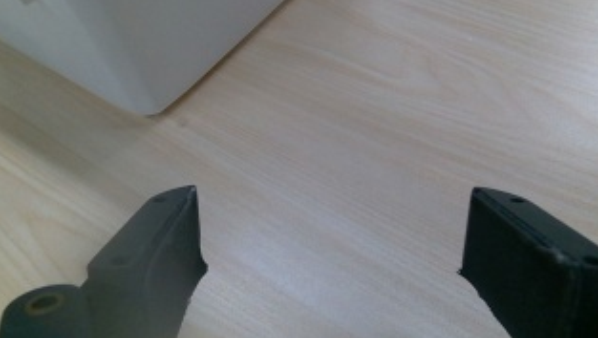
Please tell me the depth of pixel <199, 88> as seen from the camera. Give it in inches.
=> 8.7
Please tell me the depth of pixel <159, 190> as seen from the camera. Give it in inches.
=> 7.3
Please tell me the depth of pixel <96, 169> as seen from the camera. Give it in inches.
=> 7.7
